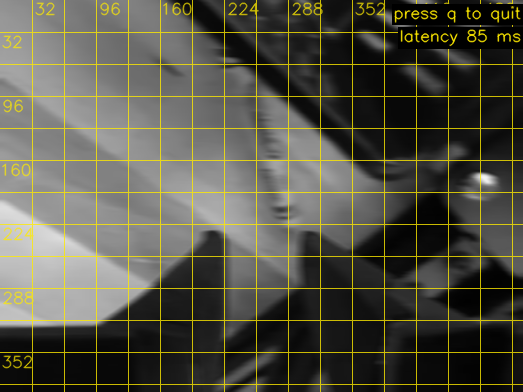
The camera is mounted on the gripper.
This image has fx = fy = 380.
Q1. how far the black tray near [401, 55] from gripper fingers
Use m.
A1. about 0.061m

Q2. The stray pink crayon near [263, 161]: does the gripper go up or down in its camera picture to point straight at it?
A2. up

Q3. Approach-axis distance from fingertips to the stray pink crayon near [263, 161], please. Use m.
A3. about 0.036m

